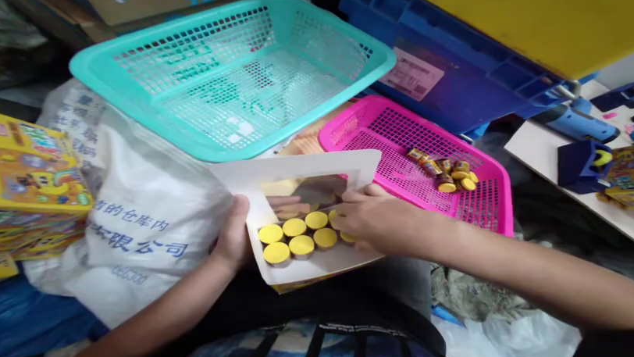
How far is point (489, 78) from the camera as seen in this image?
33.0 centimetres

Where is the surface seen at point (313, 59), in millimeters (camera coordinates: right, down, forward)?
(-7, -291, 432)

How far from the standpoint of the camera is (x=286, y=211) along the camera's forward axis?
354 millimetres

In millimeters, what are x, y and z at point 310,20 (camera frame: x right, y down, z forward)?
(-12, -348, 383)

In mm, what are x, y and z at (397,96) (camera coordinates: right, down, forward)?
(175, -237, 508)

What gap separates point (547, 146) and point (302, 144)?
24.21 inches

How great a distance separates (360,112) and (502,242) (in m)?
0.382

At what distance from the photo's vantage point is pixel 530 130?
1.894 ft

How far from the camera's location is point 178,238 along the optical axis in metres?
0.334

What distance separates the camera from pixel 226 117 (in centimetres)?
37.2

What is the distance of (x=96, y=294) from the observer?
330mm

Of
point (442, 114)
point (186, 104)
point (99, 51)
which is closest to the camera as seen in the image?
point (99, 51)

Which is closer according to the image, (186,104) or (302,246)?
(302,246)

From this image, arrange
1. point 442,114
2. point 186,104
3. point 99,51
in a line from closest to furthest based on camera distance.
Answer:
point 99,51 → point 186,104 → point 442,114

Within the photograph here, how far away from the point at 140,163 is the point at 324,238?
25.7 cm

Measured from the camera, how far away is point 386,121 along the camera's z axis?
0.509 meters

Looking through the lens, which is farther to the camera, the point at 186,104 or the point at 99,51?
the point at 186,104

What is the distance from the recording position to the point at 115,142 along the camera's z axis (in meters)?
0.306

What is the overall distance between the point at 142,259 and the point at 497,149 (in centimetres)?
98.5

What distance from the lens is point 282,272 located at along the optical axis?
0.343 meters

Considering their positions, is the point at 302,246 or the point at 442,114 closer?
the point at 302,246

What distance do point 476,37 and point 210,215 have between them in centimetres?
47.7

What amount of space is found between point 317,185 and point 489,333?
695mm
